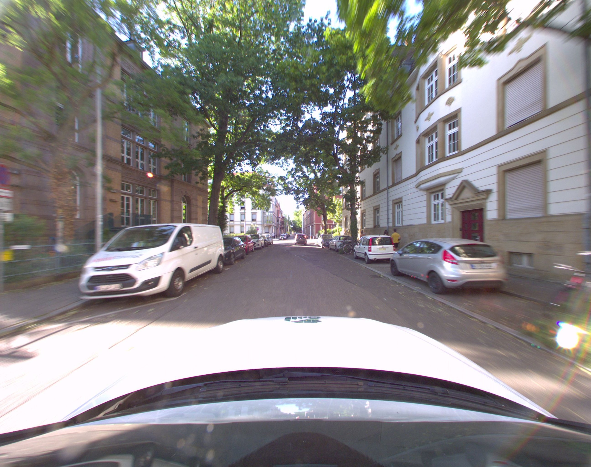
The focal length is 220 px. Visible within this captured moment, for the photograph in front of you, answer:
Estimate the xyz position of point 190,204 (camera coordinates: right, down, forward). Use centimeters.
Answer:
(-1215, -308, 2458)

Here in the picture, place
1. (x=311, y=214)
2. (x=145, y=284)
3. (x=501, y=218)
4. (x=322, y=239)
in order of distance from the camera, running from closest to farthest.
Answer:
(x=145, y=284), (x=501, y=218), (x=322, y=239), (x=311, y=214)

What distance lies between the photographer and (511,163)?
301 inches

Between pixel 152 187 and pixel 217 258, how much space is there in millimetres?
15417

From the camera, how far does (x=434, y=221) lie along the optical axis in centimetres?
1211

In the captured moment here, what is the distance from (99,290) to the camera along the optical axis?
478 centimetres

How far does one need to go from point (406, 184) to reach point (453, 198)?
4746 mm

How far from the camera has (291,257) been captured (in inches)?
555

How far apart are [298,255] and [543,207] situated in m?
11.3

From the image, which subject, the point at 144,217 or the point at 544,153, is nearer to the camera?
the point at 544,153

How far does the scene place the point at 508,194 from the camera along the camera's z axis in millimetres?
7913

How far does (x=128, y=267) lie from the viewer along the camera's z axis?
16.3ft

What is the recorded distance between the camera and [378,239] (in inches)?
488

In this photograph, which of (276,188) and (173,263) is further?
(276,188)

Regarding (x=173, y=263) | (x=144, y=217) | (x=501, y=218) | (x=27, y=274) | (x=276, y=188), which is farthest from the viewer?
(x=276, y=188)

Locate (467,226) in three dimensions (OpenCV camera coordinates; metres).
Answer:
(7.55, -0.27, 9.95)

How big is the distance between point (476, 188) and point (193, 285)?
11.2m

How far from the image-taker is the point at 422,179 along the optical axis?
12.4 metres

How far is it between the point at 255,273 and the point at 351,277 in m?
3.54

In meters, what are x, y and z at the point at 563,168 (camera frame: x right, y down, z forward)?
(7.40, -1.76, 6.19)

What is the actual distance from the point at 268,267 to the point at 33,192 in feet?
42.2

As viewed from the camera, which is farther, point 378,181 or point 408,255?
point 378,181

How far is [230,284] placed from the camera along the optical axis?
6.70 metres
